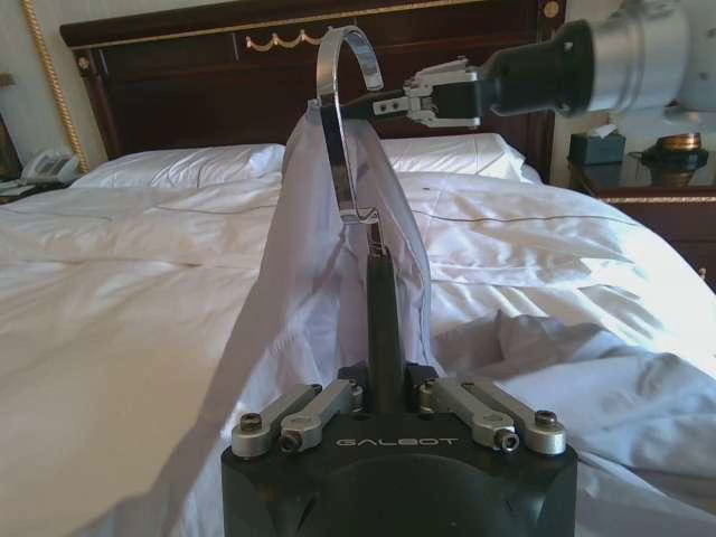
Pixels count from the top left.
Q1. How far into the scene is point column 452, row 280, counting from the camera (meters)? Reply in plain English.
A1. Point column 452, row 280 is at a depth of 0.712m.

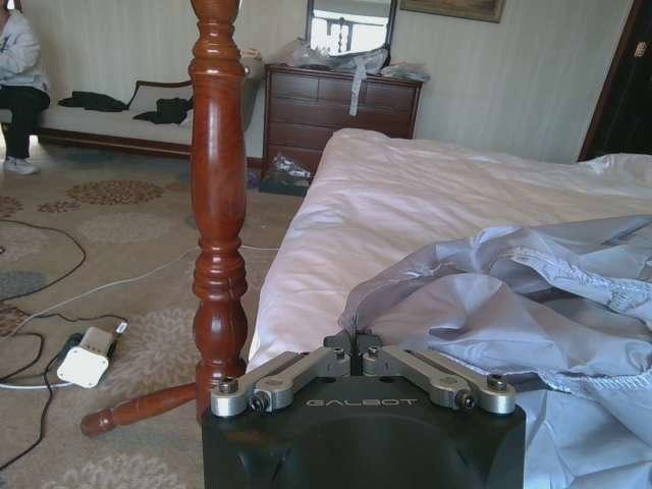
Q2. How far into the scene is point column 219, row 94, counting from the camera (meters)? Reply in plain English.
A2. Point column 219, row 94 is at a depth of 0.628m.

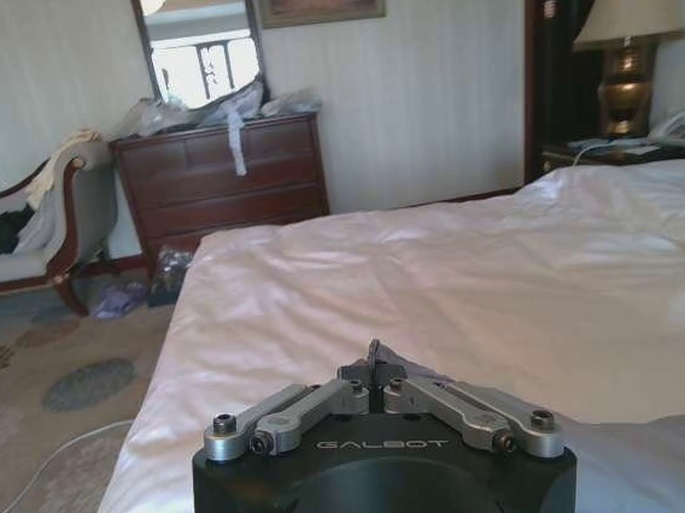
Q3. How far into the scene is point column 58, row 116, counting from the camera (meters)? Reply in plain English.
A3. Point column 58, row 116 is at a depth of 2.994m.

